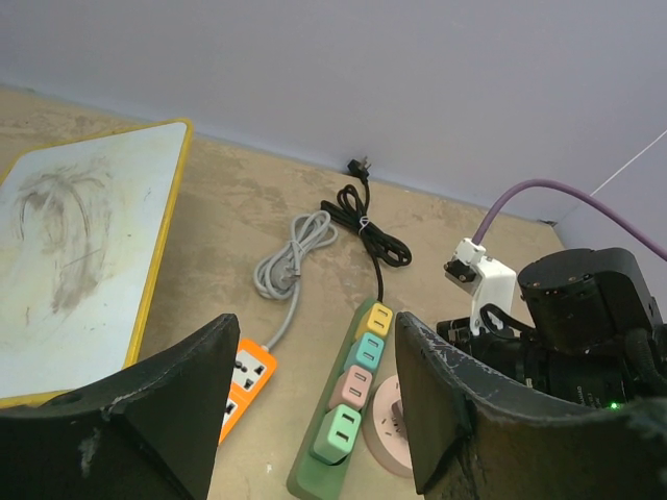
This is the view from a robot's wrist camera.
Q1. Approaching the teal plug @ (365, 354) to sweep it apart from the orange power strip @ (255, 365): come at it from the left or right, in camera terms?
A1. Left.

Q2. If the arm was aimed at the teal plug but stopped at the orange power strip @ (255, 365), on which side of its target did it miss, left or right?
A2. Left.

Q3. If the photo is rotated 90 degrees clockwise, which ends up farther right: the green power strip @ (314, 479) or the teal plug?
A3. The teal plug.

